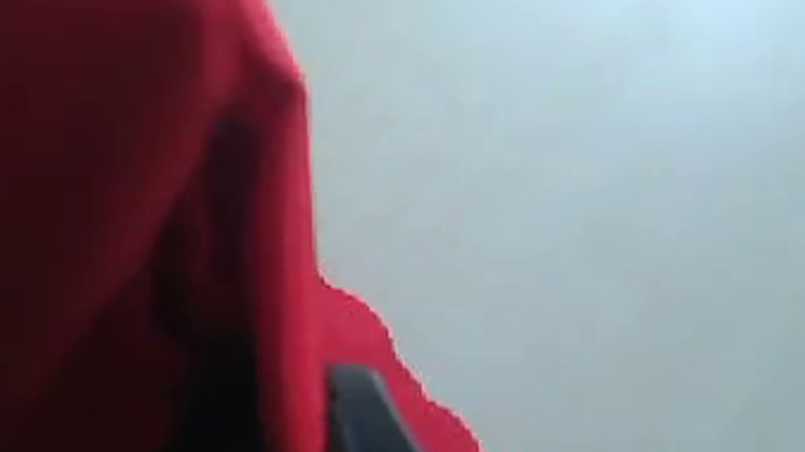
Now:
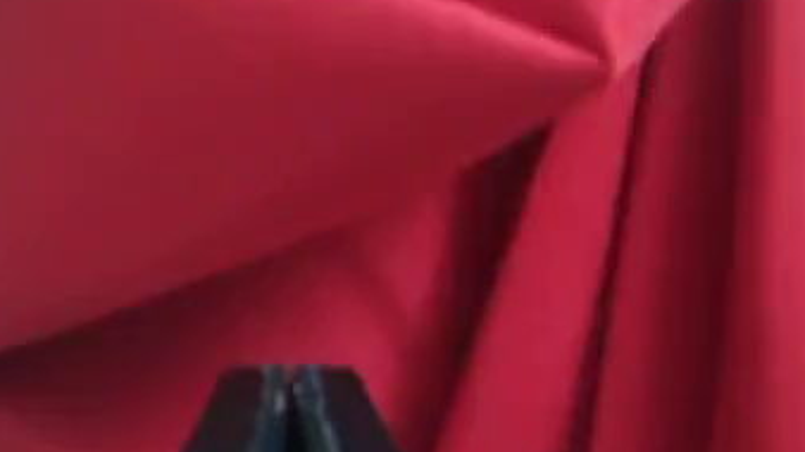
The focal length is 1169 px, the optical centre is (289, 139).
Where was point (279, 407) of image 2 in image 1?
on the gripper
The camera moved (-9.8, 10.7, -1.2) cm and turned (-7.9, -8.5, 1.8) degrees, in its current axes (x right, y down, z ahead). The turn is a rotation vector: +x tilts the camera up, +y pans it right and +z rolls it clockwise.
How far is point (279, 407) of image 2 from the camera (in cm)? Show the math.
Match in image 1: it moves with the camera, so can't triangulate
Depth ≈ 10.5 cm
